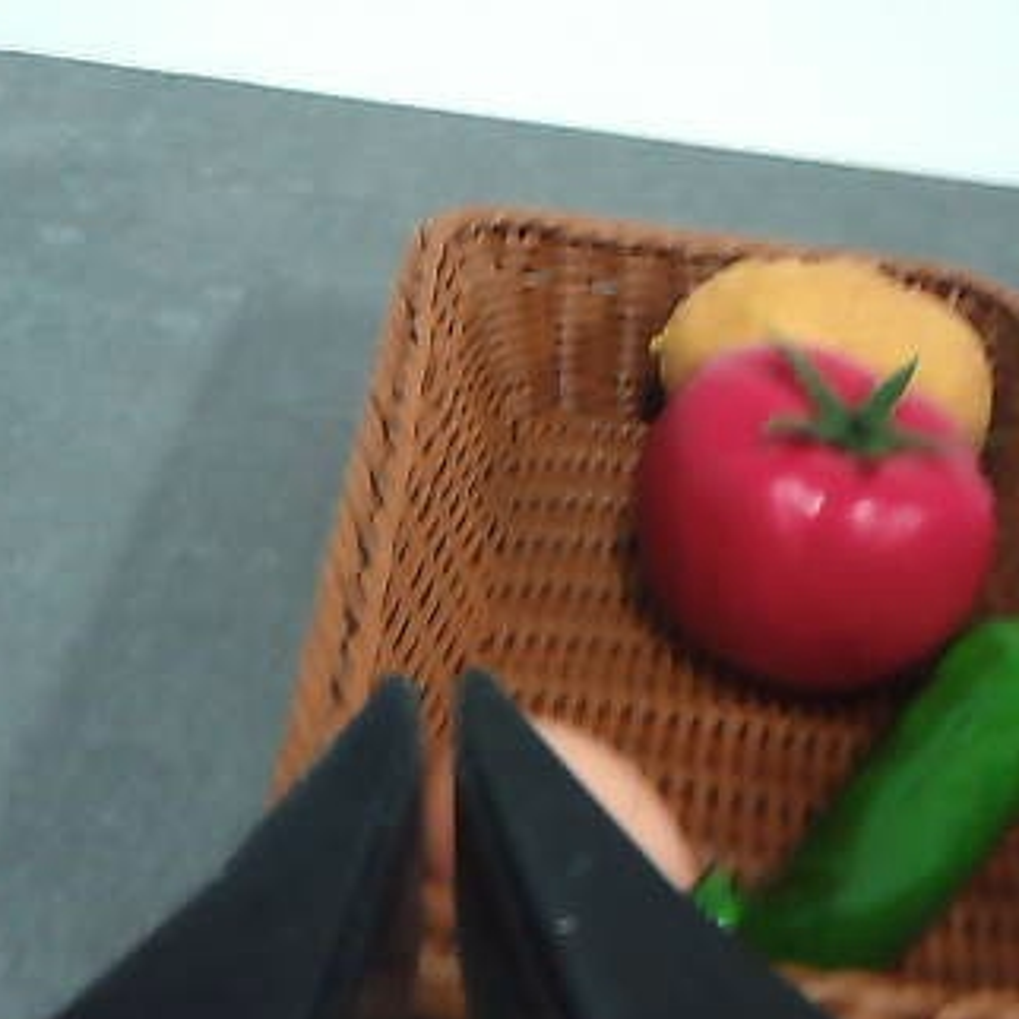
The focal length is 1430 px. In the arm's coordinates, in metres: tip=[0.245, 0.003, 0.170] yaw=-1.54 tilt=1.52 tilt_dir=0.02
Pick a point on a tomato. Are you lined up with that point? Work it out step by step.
Tomato: at (818, 526)
Spot straight below the gripper: below the image
Gap right in the image ≈ 0.092 m
Gap up in the image ≈ 0.177 m
Image right, in the arm's axes = (cos(yaw), sin(yaw)) = (cos(-1.54), sin(-1.54)) = (0.031, -1.000)
Image up, in the arm's axes = (-sin(yaw), cos(yaw)) = (1.000, 0.031)
Move = gap right × image right + gap up × image up = 0.092 × (0.031, -1.000) + 0.177 × (1.000, 0.031) = (0.180, -0.087) m
Goal = tip + move = (0.245, 0.003) + (0.180, -0.087) = (0.425, -0.084) m
Length of the move = √(0.180² + (-0.087)²) = 0.200 m
Lined up (within 0.02 m)? 0.200 ≥ 0.02, so no
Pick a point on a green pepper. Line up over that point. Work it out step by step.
Green pepper: at (944, 783)
Spot straight below the gripper: below the image
Gap right in the image ≈ 0.113 m
Gap up in the image ≈ 0.133 m
Image right, in the arm's axes = (cos(yaw), sin(yaw)) = (cos(-1.54), sin(-1.54)) = (0.031, -1.000)
Image up, in the arm's axes = (-sin(yaw), cos(yaw)) = (1.000, 0.031)
Move = gap right × image right + gap up × image up = 0.113 × (0.031, -1.000) + 0.133 × (1.000, 0.031) = (0.137, -0.109) m
Goal = tip + move = (0.245, 0.003) + (0.137, -0.109) = (0.382, -0.106) m
Length of the move = √(0.137² + (-0.109)²) = 0.175 m
Lined up to begin with (within 0.02 m)? 0.175 ≥ 0.02, so no
